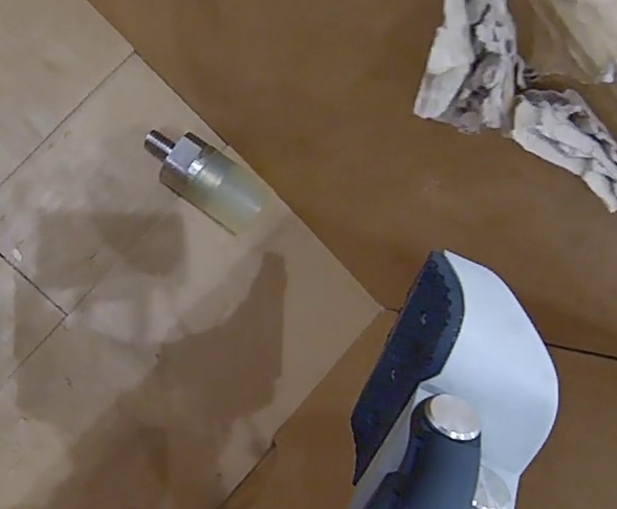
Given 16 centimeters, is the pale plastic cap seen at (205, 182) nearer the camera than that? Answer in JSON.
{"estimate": false}
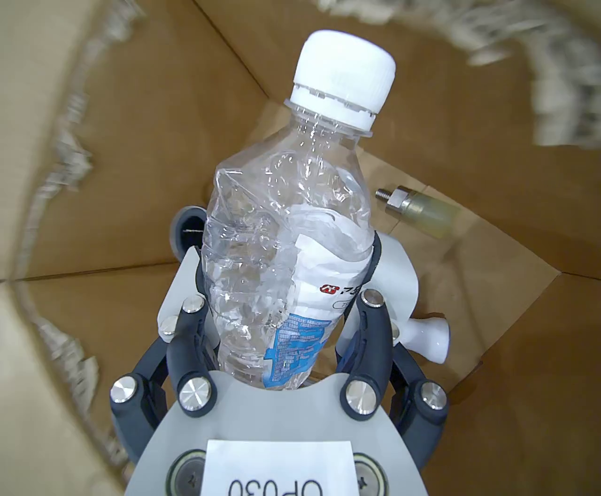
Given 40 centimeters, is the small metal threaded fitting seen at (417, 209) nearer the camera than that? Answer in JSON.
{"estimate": true}
